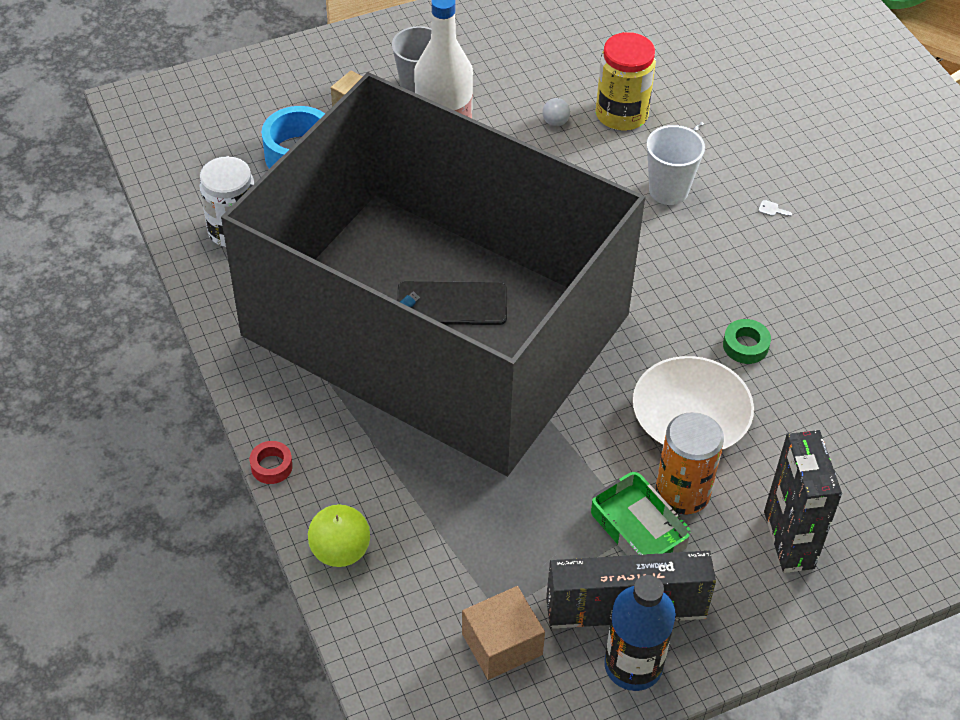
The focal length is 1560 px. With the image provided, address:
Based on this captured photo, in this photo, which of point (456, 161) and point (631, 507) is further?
point (456, 161)

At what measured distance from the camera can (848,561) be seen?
180.6 cm

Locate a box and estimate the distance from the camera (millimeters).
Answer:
[503, 632], 1681 millimeters

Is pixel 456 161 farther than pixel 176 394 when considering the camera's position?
No

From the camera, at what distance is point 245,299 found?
6.319ft

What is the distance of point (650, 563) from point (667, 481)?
13.4 centimetres

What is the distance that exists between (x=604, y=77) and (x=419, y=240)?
354mm

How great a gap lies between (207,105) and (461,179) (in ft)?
1.512

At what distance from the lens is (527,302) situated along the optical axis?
6.675 ft

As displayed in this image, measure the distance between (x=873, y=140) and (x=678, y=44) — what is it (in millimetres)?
332

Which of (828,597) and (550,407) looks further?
(550,407)

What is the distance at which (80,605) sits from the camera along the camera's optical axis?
263.0cm

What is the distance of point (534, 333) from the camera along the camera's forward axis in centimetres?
172.3

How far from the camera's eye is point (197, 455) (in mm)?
2822

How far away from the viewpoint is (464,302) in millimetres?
2022

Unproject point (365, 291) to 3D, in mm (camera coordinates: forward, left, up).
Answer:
(1761, 129, 77)

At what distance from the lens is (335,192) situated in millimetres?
2040

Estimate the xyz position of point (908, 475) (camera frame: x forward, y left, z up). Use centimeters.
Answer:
(188.1, -51.5, -13.9)
